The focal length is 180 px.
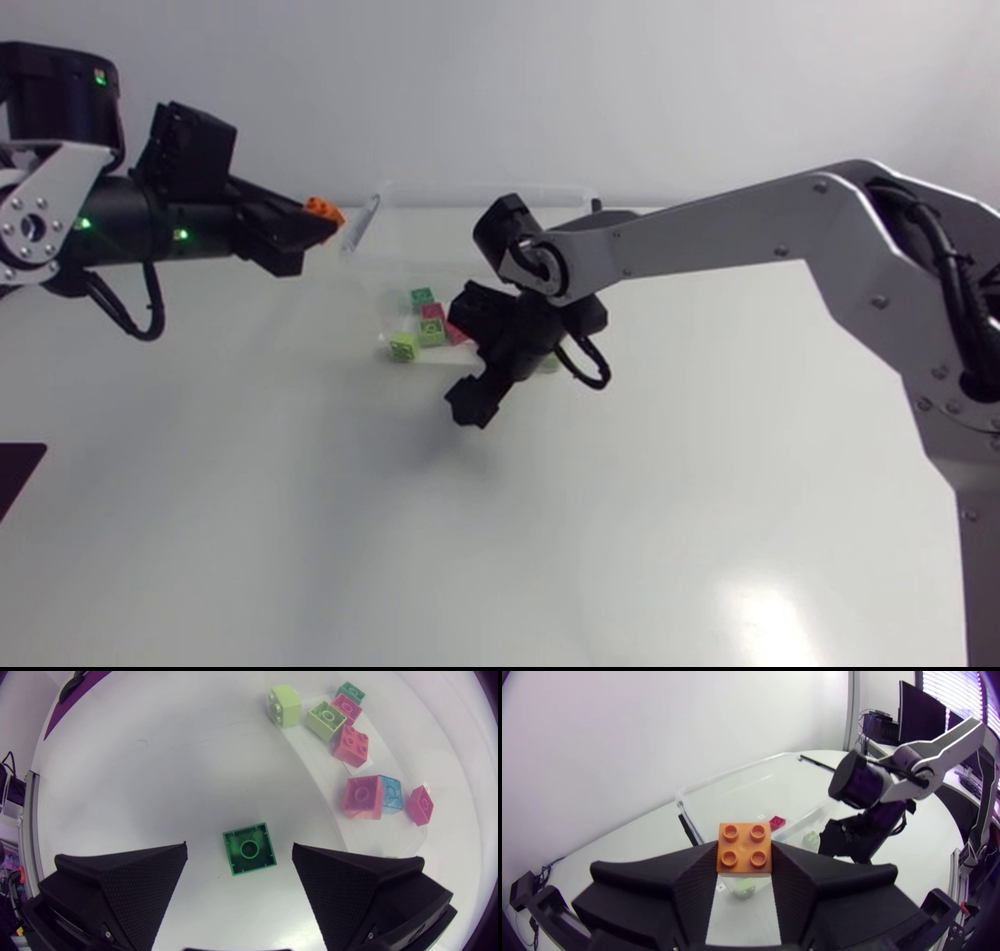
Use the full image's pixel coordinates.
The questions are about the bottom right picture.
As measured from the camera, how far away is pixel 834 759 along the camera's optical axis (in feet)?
2.559

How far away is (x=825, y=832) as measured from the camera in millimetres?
277

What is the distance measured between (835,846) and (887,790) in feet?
0.407

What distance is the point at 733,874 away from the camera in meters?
0.094

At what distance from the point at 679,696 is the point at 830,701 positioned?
3.288ft

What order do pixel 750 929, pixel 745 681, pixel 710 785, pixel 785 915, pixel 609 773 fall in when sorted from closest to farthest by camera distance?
1. pixel 785 915
2. pixel 750 929
3. pixel 710 785
4. pixel 609 773
5. pixel 745 681

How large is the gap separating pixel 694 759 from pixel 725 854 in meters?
0.545

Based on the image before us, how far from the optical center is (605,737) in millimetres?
364

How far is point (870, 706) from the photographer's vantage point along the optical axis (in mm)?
1450

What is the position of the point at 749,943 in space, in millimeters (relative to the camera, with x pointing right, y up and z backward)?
(9, -243, -220)

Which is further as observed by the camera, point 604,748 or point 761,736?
point 761,736

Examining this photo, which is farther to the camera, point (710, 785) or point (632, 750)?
point (632, 750)

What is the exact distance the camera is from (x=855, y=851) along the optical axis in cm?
21.3

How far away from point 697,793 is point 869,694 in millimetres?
2216

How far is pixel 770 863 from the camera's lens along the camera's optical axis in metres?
0.093

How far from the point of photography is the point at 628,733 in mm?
408

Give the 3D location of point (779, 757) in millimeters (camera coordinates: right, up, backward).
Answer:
(83, 95, -396)
